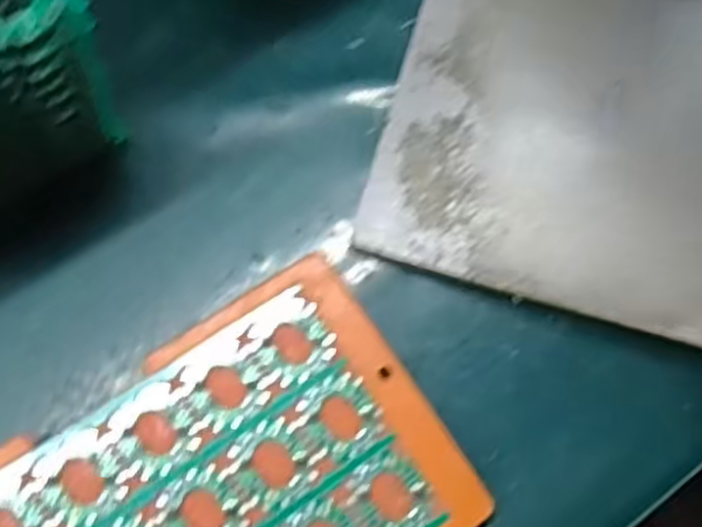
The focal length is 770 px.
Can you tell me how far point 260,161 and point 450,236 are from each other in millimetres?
104

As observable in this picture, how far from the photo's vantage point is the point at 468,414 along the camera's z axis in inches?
13.95

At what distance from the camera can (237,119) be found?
0.39 m

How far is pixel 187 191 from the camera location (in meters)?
0.39

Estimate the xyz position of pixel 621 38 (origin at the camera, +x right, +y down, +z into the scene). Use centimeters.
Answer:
(14.3, -11.9, 39.1)

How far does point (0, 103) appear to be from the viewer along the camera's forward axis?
29.3 cm

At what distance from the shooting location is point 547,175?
37.4 cm

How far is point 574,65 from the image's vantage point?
0.39 meters

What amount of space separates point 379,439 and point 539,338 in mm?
93

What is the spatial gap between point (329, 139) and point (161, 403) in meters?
0.15

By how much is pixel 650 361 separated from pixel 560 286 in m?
0.06

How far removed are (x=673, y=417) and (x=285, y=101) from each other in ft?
0.81

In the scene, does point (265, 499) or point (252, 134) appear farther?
point (252, 134)

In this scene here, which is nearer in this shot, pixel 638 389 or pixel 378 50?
pixel 638 389

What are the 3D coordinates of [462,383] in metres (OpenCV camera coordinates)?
(0.053, 0.055, 0.358)

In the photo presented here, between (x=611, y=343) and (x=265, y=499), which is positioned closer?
(x=265, y=499)

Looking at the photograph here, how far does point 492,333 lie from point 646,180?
10.8 cm

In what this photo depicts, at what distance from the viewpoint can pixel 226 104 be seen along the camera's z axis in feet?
1.30

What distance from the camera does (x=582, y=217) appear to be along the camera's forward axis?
0.37 metres

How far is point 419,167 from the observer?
37.9 cm

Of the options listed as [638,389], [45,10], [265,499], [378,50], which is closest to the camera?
[45,10]

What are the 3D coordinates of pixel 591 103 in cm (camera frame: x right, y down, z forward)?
(12.5, -8.2, 38.3)

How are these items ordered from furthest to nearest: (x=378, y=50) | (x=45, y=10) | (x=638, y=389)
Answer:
(x=378, y=50) > (x=638, y=389) > (x=45, y=10)
